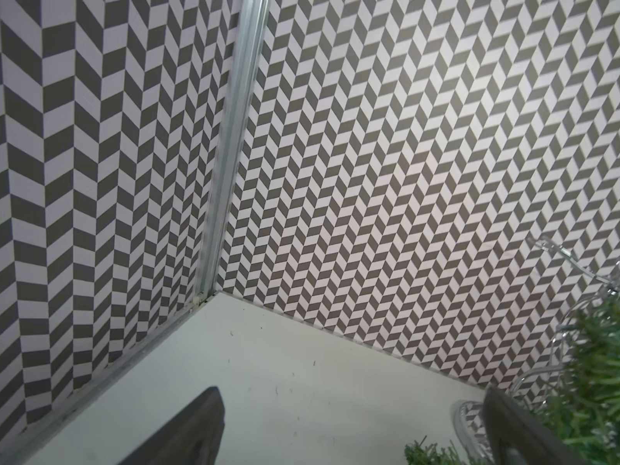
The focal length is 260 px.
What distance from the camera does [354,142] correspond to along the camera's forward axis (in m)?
0.47

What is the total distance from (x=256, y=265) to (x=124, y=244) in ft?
0.82

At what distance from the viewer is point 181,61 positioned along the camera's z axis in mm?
358

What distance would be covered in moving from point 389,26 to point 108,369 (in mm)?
644

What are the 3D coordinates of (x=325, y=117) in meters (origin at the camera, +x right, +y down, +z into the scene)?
(0.031, -0.193, 0.469)

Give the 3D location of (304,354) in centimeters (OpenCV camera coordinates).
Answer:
(-0.9, 22.1, 50.2)

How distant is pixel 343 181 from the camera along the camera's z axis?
498mm

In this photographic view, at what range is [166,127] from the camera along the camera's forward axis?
371 millimetres

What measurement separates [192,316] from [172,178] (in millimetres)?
245

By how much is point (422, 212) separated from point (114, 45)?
1.603 feet

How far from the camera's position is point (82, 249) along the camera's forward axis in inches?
12.20

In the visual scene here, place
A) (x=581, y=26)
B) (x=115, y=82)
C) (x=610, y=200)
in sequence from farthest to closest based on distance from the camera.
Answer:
(x=610, y=200)
(x=581, y=26)
(x=115, y=82)

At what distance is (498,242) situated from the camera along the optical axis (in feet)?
1.60

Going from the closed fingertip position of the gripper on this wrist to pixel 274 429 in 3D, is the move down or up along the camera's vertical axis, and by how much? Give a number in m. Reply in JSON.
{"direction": "down", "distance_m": 0.200}

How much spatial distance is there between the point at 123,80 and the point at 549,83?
609mm

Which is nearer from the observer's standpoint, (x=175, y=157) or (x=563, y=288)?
(x=175, y=157)

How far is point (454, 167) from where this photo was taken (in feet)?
1.52

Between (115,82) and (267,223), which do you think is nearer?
(115,82)

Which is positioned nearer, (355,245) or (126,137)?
(126,137)

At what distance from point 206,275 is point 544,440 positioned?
1.944 feet

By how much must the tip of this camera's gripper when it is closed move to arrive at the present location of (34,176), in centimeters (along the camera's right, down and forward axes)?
(-24.5, -9.8, 14.8)

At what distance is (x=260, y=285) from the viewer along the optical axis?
0.58 metres

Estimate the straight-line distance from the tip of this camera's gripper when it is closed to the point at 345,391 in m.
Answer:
0.42

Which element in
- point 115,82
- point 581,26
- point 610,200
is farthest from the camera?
point 610,200

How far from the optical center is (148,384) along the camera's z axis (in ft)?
1.23

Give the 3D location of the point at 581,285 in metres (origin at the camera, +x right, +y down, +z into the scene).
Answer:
(0.547, 0.100, 0.487)

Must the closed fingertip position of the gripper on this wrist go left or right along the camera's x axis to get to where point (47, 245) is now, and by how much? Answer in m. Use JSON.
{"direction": "left", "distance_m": 0.265}
